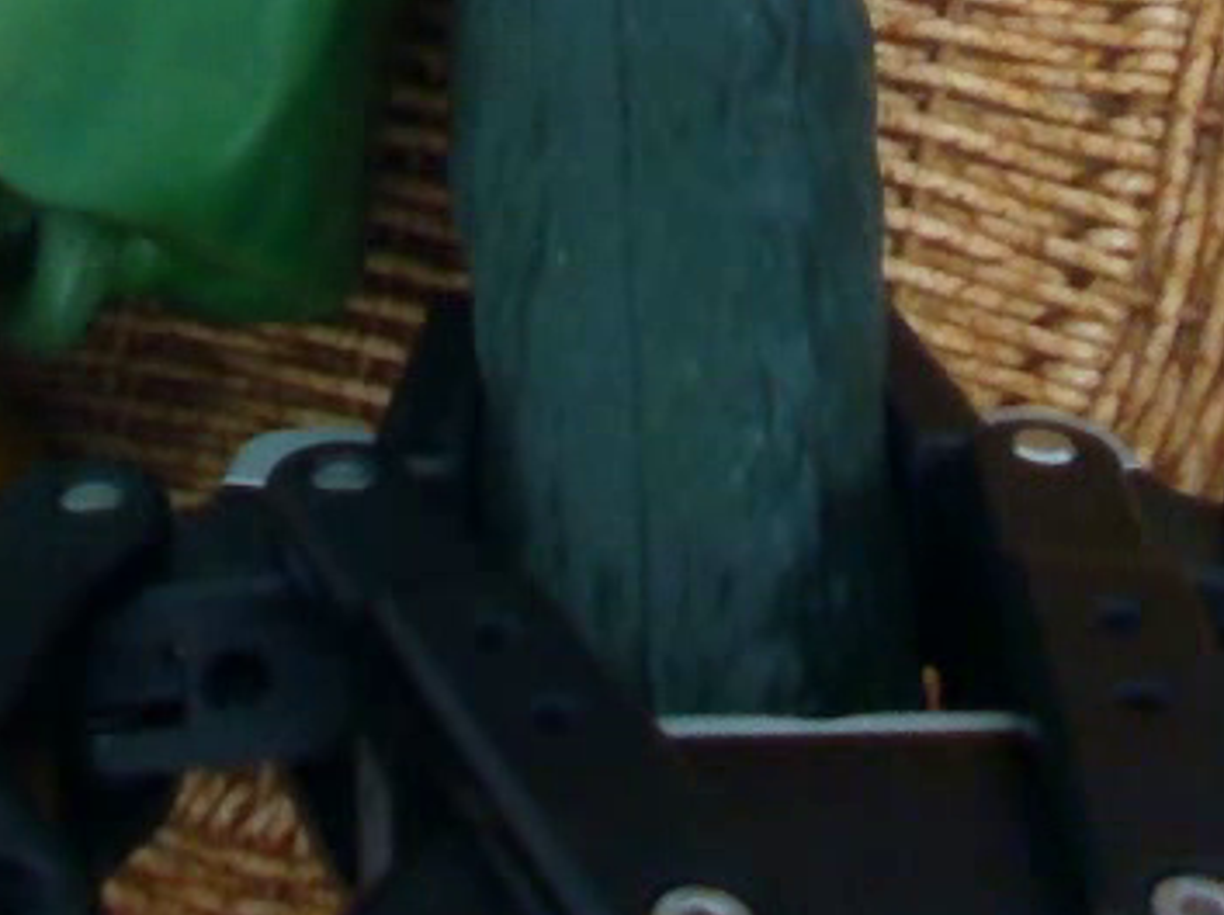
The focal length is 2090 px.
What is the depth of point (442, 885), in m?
0.10
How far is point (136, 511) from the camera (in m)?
0.14
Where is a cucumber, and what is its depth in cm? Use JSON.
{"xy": [667, 154], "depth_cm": 16.2}
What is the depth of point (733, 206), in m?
0.16
